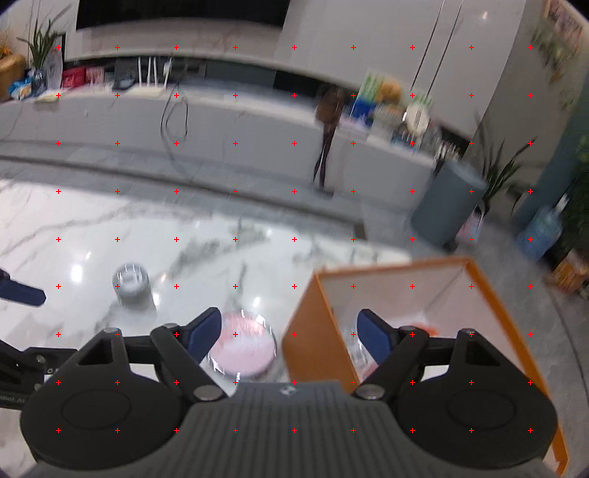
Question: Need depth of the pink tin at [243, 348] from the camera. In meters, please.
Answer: 0.250 metres

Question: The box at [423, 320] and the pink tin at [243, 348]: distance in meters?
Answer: 0.247 metres

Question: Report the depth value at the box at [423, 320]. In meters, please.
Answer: 0.342 metres

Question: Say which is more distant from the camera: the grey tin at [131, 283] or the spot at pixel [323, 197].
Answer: the spot at pixel [323, 197]

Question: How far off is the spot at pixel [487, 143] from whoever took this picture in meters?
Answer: 1.210 metres

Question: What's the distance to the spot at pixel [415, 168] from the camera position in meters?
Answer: 1.200 metres

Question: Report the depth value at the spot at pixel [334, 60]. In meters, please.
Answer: 1.102 metres

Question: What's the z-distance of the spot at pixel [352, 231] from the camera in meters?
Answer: 1.137 metres

